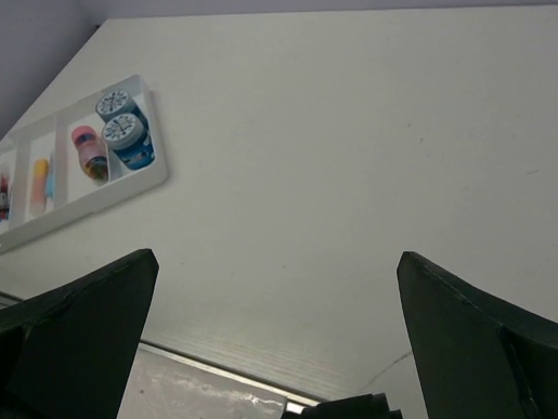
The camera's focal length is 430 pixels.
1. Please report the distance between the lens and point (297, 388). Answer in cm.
Approx. 46.0 centimeters.
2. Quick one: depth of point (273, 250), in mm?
Approx. 564 millimeters.
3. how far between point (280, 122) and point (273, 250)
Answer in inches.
Approx. 9.4 inches.
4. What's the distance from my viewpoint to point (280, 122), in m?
Approx. 0.698 meters.
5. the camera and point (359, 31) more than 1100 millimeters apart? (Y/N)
N.
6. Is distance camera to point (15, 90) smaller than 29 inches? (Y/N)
N.
